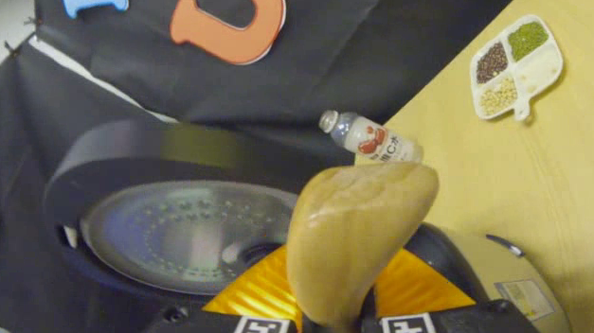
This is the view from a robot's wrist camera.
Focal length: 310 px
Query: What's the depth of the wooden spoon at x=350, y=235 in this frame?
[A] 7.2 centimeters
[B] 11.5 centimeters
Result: A
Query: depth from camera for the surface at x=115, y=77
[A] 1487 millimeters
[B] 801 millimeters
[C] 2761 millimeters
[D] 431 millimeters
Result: B
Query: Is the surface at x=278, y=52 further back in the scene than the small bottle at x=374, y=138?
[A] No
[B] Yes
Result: B
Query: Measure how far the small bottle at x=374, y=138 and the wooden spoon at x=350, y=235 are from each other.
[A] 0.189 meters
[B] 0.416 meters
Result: B
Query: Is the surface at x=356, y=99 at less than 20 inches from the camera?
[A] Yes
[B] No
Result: B
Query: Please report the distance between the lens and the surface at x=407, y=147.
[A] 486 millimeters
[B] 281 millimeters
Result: A
